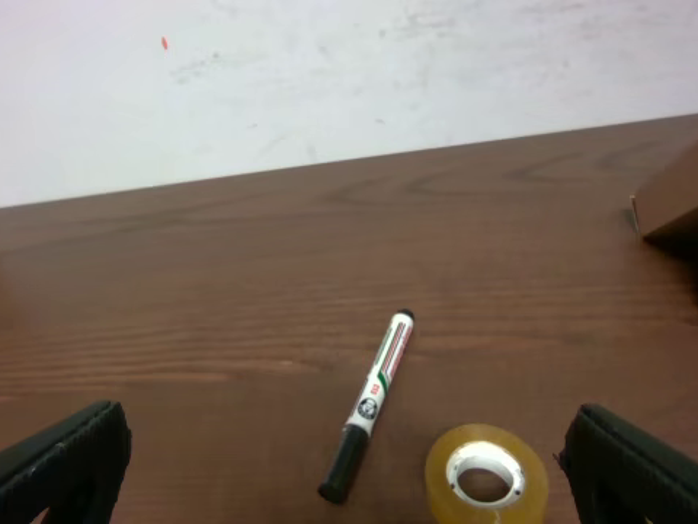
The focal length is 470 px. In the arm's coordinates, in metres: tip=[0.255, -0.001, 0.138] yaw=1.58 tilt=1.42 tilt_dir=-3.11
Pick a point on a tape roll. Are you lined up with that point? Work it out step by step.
Tape roll: pixel (476, 446)
Going straight down, the gripper lands: below the picture
Offset right in the picture ≈ 0.050 m
Offset up in the picture ≈ 0.081 m
Picture right, in the arm's axes = (cos(yaw), sin(yaw)) = (cos(1.58), sin(1.58)) = (-0.009, 1.000)
Picture up, in the arm's axes = (-sin(yaw), cos(yaw)) = (-1.000, -0.009)
Move = offset right × picture right + offset up × picture up = 0.050 × (-0.009, 1.000) + 0.081 × (-1.000, -0.009) = (-0.081, 0.049) m
Target = tip + move = (0.255, -0.001) + (-0.081, 0.049) = (0.174, 0.048) m
Distance to move = √((-0.081)² + 0.049²) = 0.095 m
Lined up (within 0.02 m)? 0.095 ≥ 0.02, so no
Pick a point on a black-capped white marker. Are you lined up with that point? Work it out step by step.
Black-capped white marker: pixel (359, 424)
Going straight down, the gripper lands: below the picture
Offset right in the picture ≈ -0.008 m
Offset up in the picture ≈ 0.104 m
Picture right, in the arm's axes = (cos(yaw), sin(yaw)) = (cos(1.58), sin(1.58)) = (-0.009, 1.000)
Picture up, in the arm's axes = (-sin(yaw), cos(yaw)) = (-1.000, -0.009)
Move = offset right × picture right + offset up × picture up = -0.008 × (-0.009, 1.000) + 0.104 × (-1.000, -0.009) = (-0.104, -0.009) m
Target = tip + move = (0.255, -0.001) + (-0.104, -0.009) = (0.151, -0.010) m
Distance to move = √((-0.104)² + (-0.009)²) = 0.104 m
Lined up (within 0.02 m)? 0.104 ≥ 0.02, so no
